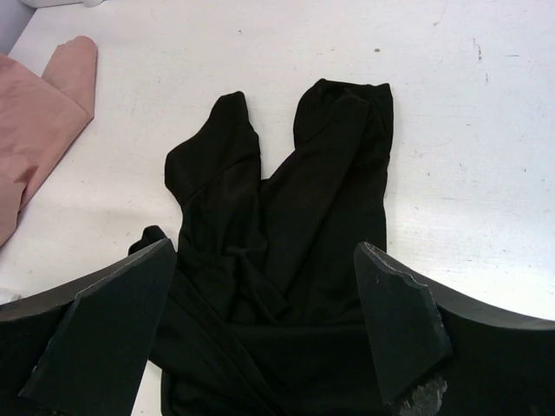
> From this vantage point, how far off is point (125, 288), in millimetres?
105 millimetres
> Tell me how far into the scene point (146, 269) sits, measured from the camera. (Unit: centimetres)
12 centimetres
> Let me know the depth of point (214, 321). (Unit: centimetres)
31 centimetres
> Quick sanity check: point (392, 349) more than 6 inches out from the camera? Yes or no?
No
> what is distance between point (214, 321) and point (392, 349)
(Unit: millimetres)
227 millimetres
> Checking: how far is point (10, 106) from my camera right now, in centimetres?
48 centimetres
